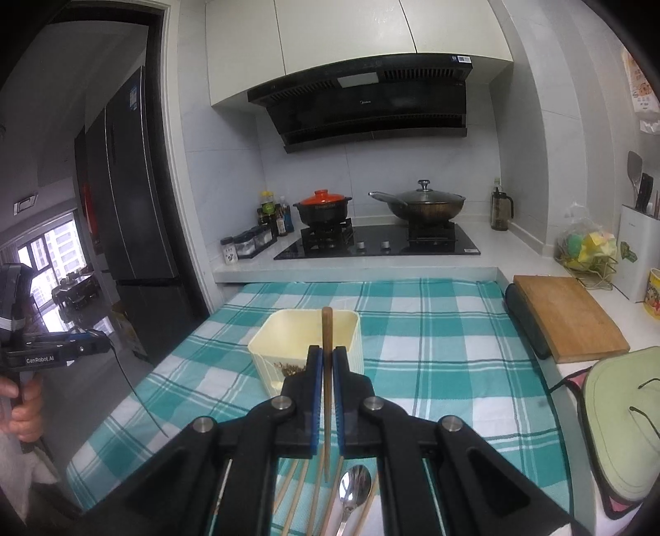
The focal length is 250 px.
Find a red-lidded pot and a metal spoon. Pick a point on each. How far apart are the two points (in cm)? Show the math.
Red-lidded pot: pixel (324, 209), depth ~ 94.4 cm
Metal spoon: pixel (356, 480), depth ~ 23.9 cm
Gap across the image ~ 53.1 cm
Depth gap = 94.4 - 23.9 = 70.5 cm
Straight-line distance = sqrt(gap across the image**2 + depth gap**2) = sqrt(53.1**2 + 70.5**2) = 88.3 cm
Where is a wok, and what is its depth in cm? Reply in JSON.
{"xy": [423, 205], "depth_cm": 76.8}
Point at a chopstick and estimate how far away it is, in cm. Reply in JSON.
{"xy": [303, 471], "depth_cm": 27.3}
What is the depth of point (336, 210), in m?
0.96
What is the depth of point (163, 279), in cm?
100.3
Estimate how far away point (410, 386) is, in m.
0.39
